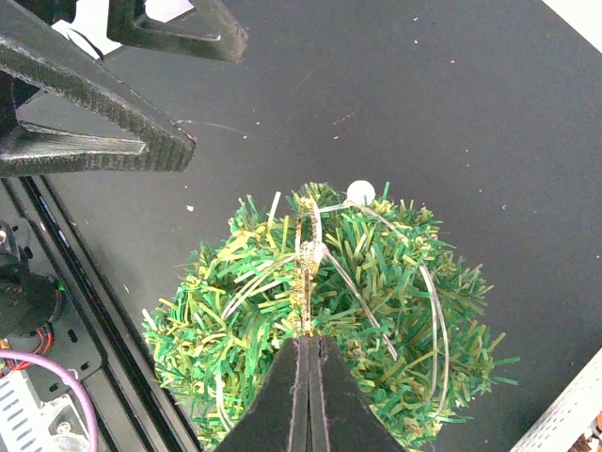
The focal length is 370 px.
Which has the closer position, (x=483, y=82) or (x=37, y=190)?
(x=37, y=190)

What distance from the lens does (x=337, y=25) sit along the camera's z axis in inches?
20.40

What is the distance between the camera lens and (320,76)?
0.494 metres

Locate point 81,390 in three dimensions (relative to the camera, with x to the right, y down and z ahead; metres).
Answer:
(-0.186, 0.140, 0.314)

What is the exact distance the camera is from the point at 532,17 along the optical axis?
52.7 cm

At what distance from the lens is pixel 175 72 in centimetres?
49.2

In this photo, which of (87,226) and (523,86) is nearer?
(87,226)

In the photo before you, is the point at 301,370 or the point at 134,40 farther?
the point at 134,40

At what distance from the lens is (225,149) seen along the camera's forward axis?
1.515 ft

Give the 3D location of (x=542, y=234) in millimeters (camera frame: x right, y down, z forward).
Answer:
(295, 8, 438)

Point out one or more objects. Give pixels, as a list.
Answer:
- gold glittery script ornament (306, 268)

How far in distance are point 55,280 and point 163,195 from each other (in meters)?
0.147

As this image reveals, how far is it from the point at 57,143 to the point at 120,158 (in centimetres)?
2.3

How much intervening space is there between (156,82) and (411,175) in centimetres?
35.5

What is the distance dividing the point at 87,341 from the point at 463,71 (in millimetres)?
571

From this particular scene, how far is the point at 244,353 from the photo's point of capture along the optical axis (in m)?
0.156

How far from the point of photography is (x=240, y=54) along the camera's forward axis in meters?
0.198

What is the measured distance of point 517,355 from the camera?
0.399 m
